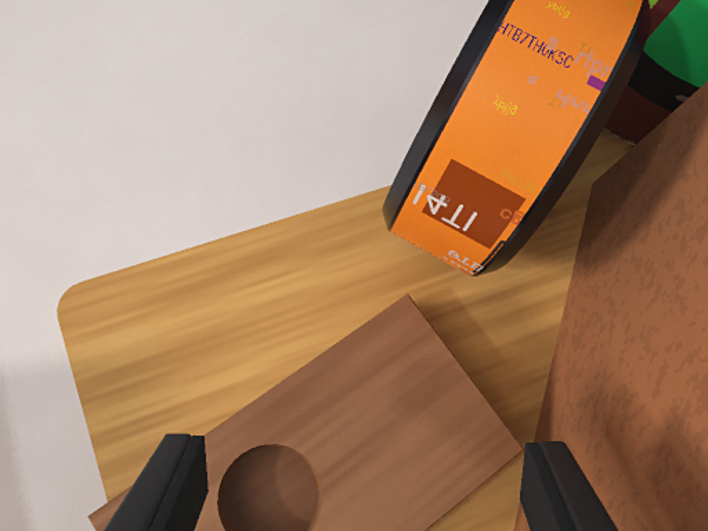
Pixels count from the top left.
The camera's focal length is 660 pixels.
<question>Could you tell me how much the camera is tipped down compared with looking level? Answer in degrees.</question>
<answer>72</answer>
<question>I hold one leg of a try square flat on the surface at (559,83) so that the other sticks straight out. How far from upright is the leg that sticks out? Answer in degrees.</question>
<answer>18</answer>
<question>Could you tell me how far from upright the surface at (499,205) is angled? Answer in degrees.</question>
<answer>33</answer>
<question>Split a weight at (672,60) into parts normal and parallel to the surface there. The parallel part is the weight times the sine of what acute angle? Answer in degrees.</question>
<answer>90</answer>
